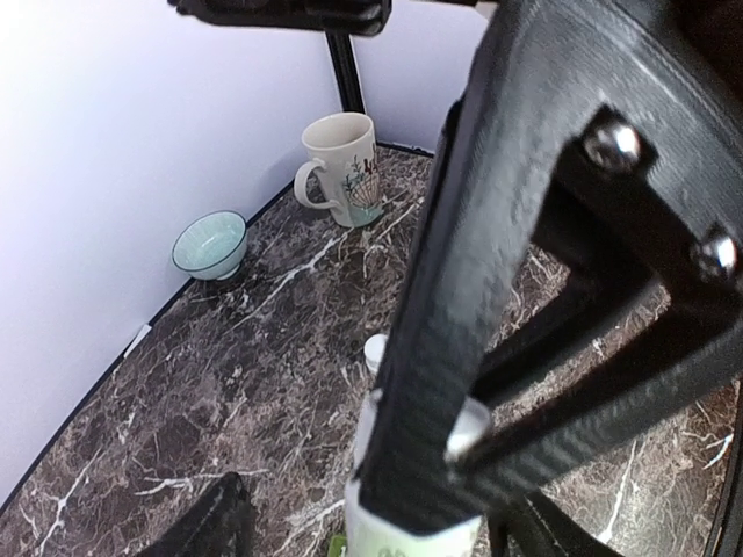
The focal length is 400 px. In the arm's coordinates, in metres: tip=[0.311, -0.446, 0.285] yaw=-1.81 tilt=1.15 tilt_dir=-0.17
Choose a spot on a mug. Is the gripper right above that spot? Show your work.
Mug: pixel (346, 174)
Going straight down, the gripper lands at: (419, 545)
Gap right in the picture ≈ -0.047 m
Gap up in the picture ≈ 0.395 m
Picture right, in the arm's axes = (cos(yaw), sin(yaw)) = (cos(-1.81), sin(-1.81)) = (-0.237, -0.972)
Picture up, in the arm's axes = (-sin(yaw), cos(yaw)) = (0.972, -0.237)
Move = gap right × picture right + gap up × picture up = -0.047 × (-0.237, -0.972) + 0.395 × (0.972, -0.237) = (0.395, -0.048) m
New position = tip + move = (0.311, -0.446) + (0.395, -0.048) = (0.706, -0.494) m
Distance to move = √(0.395² + (-0.048)²) = 0.398 m
Lined up (within 0.02 m)? 0.398 ≥ 0.02, so no
